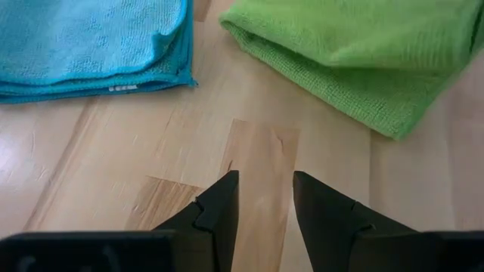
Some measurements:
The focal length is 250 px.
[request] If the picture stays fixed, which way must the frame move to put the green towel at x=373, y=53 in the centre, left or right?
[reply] right
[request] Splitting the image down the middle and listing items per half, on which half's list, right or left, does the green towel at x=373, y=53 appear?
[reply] right
